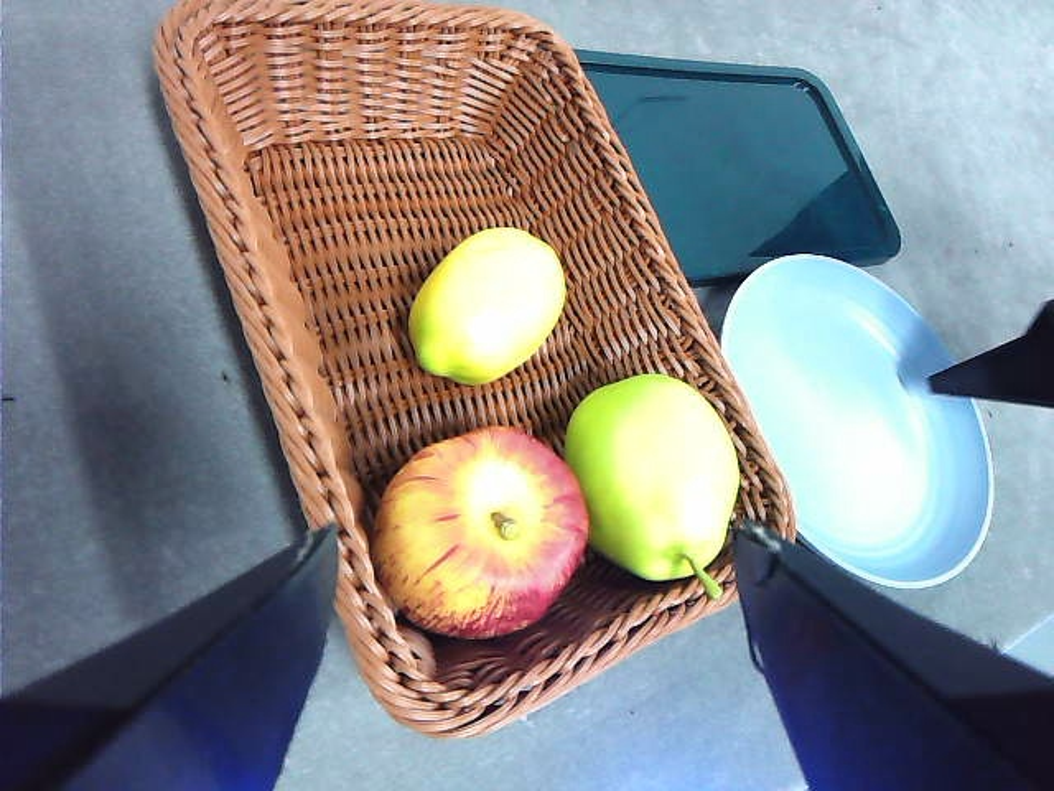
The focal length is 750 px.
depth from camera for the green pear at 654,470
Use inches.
11.0 in
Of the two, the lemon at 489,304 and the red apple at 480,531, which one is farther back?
The lemon
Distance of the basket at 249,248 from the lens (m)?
0.261 m
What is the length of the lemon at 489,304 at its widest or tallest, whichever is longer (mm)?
78 mm
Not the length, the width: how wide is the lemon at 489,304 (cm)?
5.4 cm
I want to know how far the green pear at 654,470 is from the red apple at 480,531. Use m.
0.075 m
